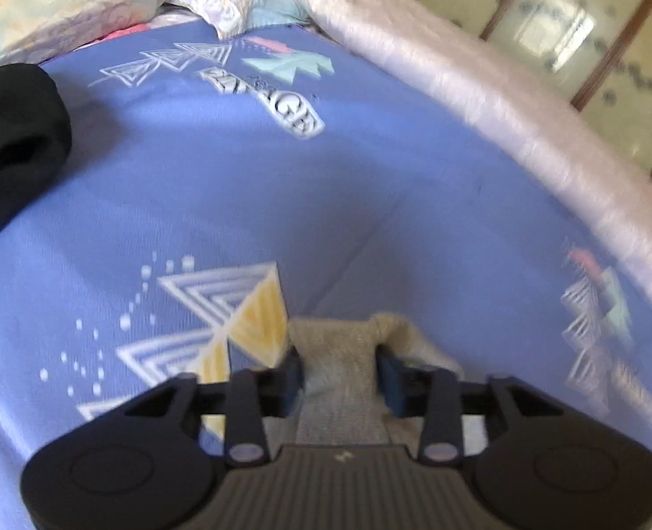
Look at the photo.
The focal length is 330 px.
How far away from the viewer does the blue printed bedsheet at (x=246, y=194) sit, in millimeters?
Close to 226 millimeters.
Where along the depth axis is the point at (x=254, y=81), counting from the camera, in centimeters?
Roughly 32.9 centimeters from the viewpoint.
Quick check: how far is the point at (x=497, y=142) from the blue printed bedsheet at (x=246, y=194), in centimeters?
Around 46.2 centimeters.
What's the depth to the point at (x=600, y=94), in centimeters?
Approximately 107.8 centimeters.
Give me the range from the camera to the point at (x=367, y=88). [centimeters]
That's 42.6 centimeters.
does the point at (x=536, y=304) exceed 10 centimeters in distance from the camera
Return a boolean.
True
